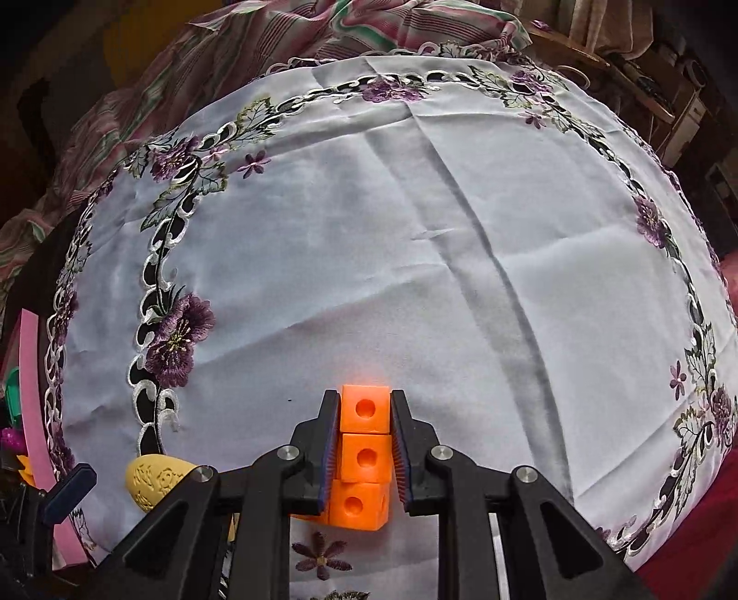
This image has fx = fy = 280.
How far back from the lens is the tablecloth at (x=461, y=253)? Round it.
15 cm.

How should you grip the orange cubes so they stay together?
Gently but firmly, keeping them level.

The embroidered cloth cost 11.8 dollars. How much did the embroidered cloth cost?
11.8 dollars.

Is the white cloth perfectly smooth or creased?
It's creased.

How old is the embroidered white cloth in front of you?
I can't tell the cloth's age from a photo.

